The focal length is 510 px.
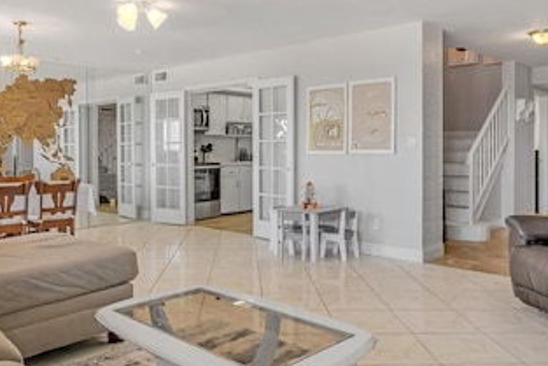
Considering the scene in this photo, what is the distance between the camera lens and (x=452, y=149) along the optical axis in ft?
24.0

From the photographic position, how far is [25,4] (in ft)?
13.9

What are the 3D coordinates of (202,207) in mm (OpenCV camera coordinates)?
(-1188, 382, 8419)

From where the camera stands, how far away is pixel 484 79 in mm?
7739

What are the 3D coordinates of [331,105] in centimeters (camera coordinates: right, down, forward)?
(65, -88, 579)

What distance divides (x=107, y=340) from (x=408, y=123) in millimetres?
3509

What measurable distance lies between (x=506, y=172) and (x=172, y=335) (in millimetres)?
6355

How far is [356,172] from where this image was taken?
5653 mm

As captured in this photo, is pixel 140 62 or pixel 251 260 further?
pixel 140 62

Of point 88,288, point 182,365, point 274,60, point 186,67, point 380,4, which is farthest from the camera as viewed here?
point 186,67

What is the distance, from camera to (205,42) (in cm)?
590

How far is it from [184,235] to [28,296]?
4.18 meters

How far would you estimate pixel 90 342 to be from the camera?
10.1 ft

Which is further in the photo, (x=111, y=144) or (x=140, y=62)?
(x=111, y=144)

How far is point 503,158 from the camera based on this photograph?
7046mm

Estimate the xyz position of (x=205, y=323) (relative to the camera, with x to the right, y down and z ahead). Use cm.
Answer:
(-31, 62, 233)

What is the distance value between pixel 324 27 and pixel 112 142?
22.1 ft

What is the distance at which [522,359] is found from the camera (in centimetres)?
288

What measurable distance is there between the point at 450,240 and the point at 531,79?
303cm

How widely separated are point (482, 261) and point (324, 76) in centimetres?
257

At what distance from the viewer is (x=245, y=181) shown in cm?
927

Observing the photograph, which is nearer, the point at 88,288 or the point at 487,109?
the point at 88,288

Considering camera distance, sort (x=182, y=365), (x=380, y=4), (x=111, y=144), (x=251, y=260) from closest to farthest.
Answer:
(x=182, y=365)
(x=380, y=4)
(x=251, y=260)
(x=111, y=144)
